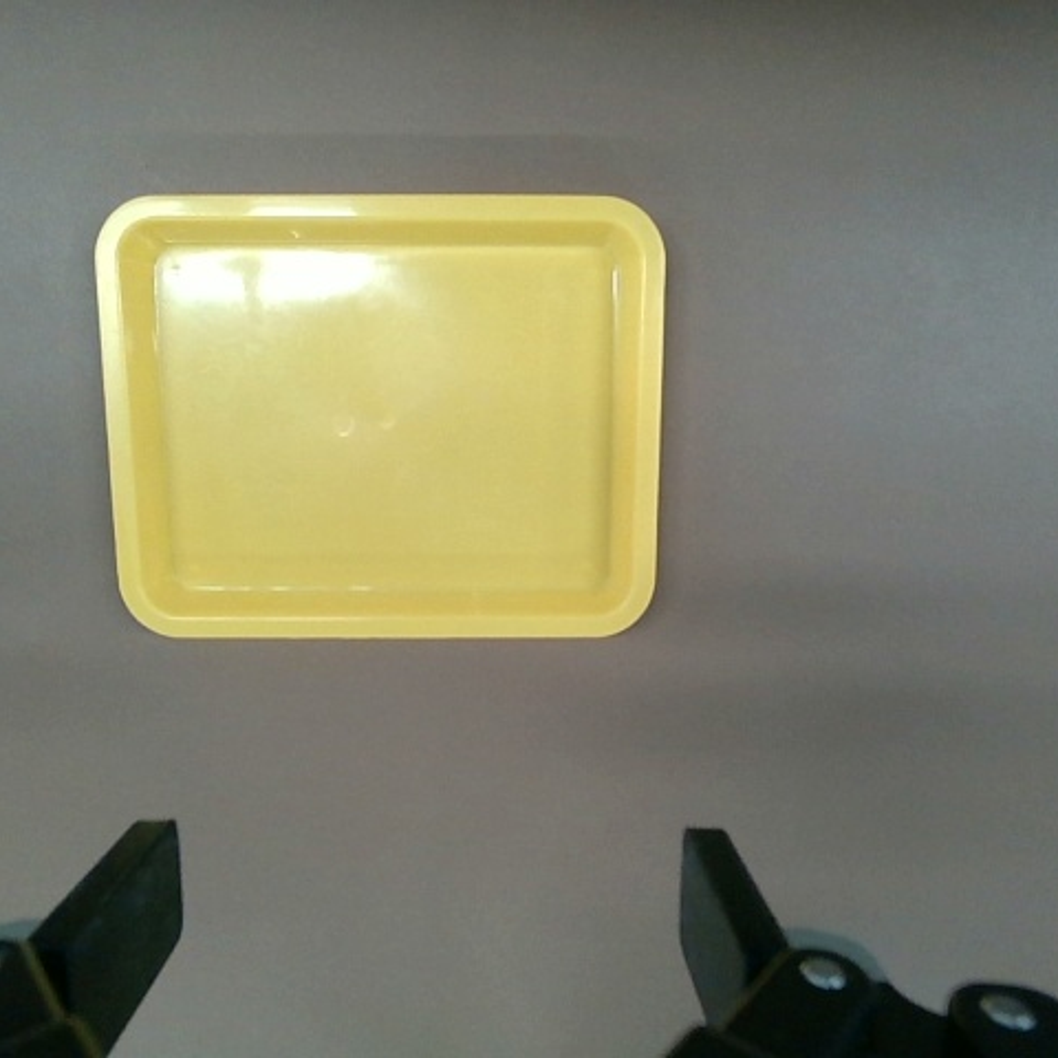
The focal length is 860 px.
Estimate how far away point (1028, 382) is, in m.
0.535
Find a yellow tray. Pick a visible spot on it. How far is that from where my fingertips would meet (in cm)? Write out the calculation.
Where the fingertips would meet: at (438, 843), depth ≈ 16.4 cm
Yellow tray: at (384, 402), depth ≈ 53.5 cm
Ahead = object depth − fingertip depth = 53.5 − 16.4 = 37.1 cm
Right of the fingertips ≈ -5.8 cm
Down from the fingertips ≈ -14.1 cm
Total distance = √(ahead² + right² + down²) = √(37.1² + (-5.8)² + (-14.1)²) = 40.1 cm
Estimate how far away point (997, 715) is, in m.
0.570
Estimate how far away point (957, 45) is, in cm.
50.3
